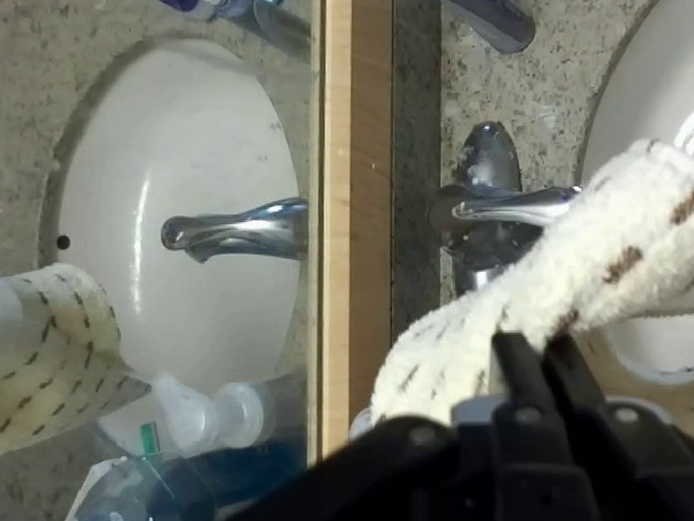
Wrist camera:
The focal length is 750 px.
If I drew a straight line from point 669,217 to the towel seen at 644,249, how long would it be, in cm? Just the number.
0.8
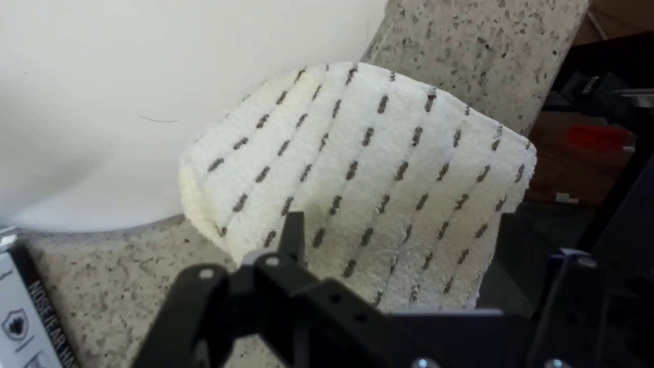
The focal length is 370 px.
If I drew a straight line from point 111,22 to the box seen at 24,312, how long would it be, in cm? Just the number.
15.0
